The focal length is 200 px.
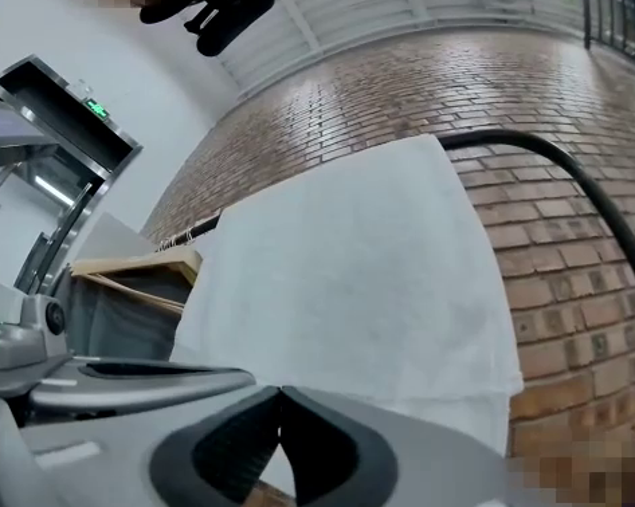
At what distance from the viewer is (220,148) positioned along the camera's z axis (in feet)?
5.46

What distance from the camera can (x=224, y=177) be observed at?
114.3 centimetres

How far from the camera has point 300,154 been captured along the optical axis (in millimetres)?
873

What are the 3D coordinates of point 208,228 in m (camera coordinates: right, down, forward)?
(-0.252, -0.065, 0.436)

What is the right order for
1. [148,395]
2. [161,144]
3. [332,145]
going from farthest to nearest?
[161,144] → [332,145] → [148,395]

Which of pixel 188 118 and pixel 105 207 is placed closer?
pixel 105 207

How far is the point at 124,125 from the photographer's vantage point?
1586mm

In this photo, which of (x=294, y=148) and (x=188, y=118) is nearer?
(x=294, y=148)

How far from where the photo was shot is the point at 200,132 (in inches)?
103.37

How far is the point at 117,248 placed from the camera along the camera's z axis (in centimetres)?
79.3

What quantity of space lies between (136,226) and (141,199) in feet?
1.08

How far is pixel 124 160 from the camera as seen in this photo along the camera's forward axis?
5.192 ft

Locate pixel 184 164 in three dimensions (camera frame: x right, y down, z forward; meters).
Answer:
(-1.641, -1.214, 2.205)

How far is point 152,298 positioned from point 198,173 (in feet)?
5.22

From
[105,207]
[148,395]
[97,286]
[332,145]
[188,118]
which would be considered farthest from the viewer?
[188,118]

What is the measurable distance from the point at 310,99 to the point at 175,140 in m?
2.09

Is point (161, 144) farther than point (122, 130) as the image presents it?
Yes

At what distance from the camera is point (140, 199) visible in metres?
1.73

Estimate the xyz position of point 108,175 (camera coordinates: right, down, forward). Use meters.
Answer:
(-2.104, -0.936, 1.417)

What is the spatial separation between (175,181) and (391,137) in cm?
220.8

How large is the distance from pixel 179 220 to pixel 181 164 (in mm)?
1740

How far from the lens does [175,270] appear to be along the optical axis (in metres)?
0.42

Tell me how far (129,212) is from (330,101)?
2146 mm
